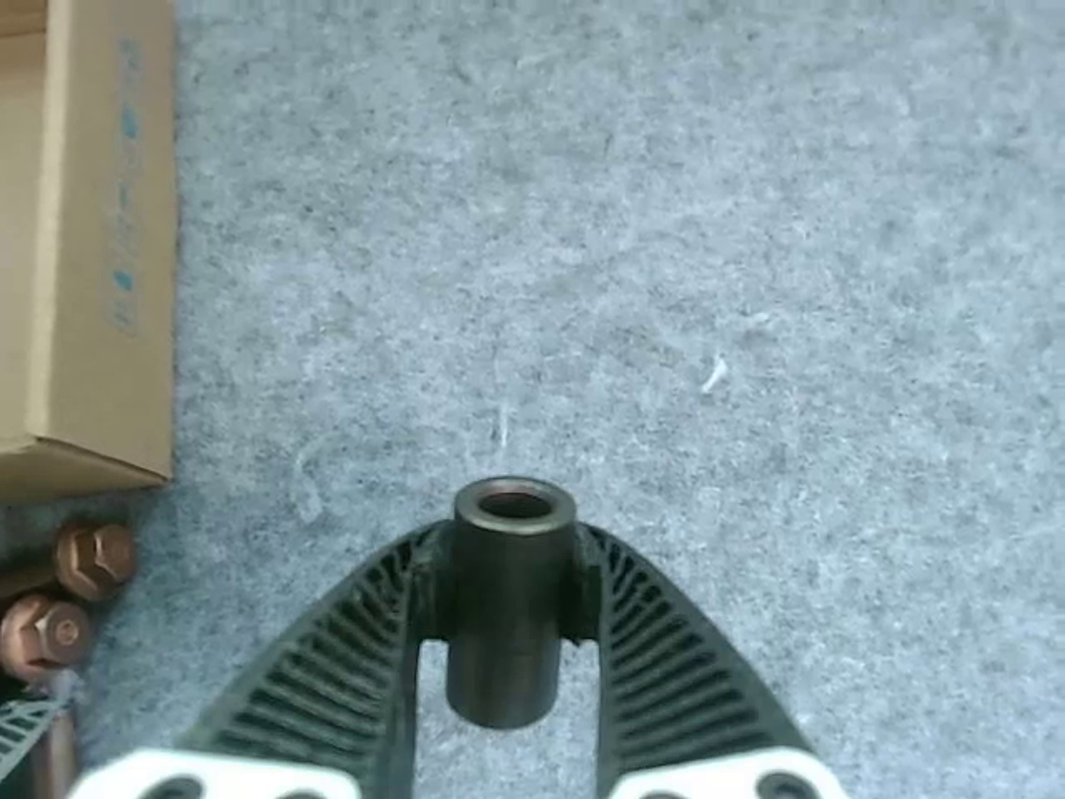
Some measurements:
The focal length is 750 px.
How much jaw opening does the dark cylindrical metal sleeve @ 511,545 require? Reply in plain English.
roughly 16 millimeters
Estimate how far the dark cylindrical metal sleeve @ 511,545 lies from the bolt @ 45,633 in the physical scene. Reply in plain English.
The distance is about 129 millimeters.
What's the overall length of the dark cylindrical metal sleeve @ 511,545? Reply in plain English.
40 millimeters end to end.
I want to know how far the bolt @ 45,633 is from the camera. Reply in plain English.
170 millimeters from the camera.
